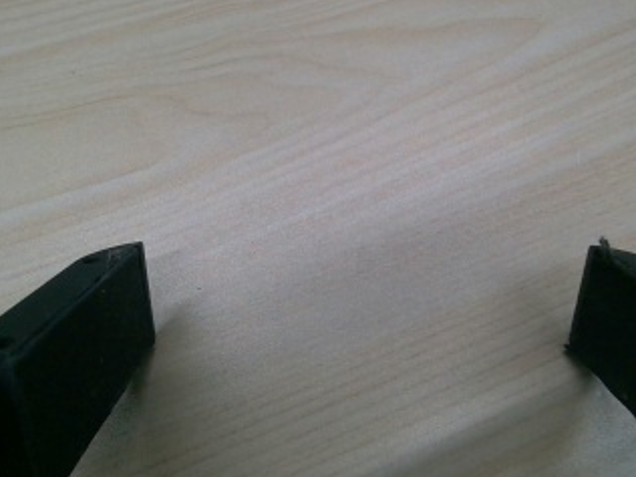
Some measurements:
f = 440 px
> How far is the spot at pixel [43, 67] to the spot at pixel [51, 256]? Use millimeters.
It comes to 69mm.
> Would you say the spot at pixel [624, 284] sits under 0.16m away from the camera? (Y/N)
Y
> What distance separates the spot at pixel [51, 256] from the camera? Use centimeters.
11.2cm, roughly.
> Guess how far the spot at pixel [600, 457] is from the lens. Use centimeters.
Maybe 8.7cm.
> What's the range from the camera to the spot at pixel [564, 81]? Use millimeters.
Maybe 132mm.
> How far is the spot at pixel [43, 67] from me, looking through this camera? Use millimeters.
141mm.
